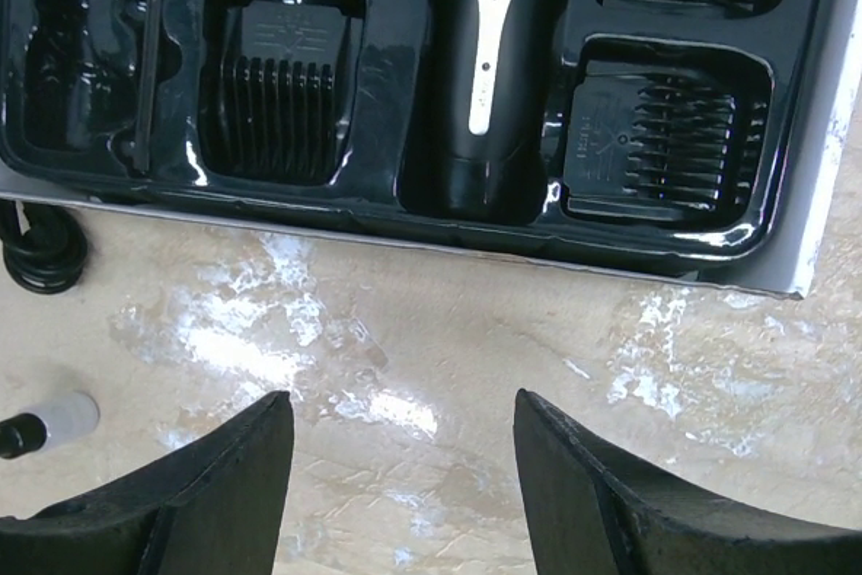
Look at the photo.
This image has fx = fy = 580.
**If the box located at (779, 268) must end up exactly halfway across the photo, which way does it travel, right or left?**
left

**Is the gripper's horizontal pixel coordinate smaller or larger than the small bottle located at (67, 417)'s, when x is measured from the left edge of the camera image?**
larger

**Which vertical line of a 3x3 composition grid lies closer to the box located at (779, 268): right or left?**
right

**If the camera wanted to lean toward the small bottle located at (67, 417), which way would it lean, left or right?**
left

